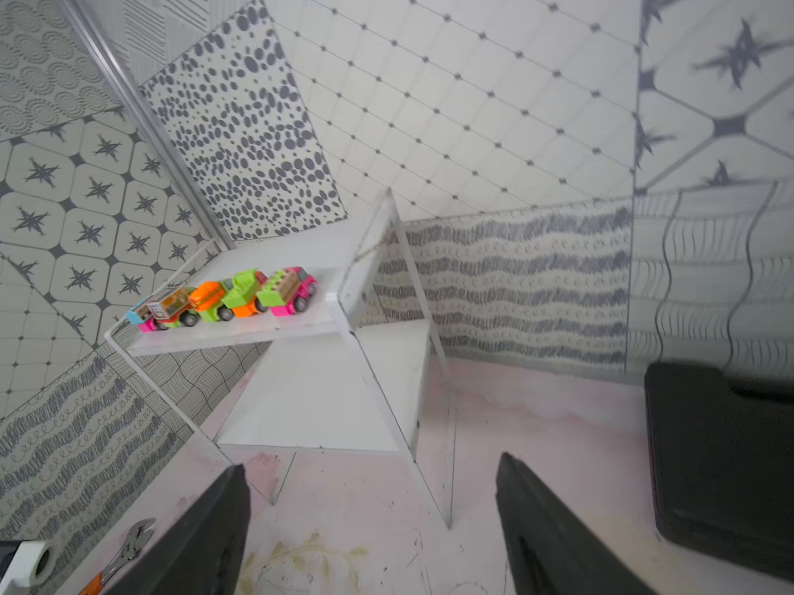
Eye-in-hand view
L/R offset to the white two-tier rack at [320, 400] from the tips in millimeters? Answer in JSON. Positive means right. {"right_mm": -70}
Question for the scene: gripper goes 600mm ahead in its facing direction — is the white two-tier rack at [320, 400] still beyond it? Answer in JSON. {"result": false}
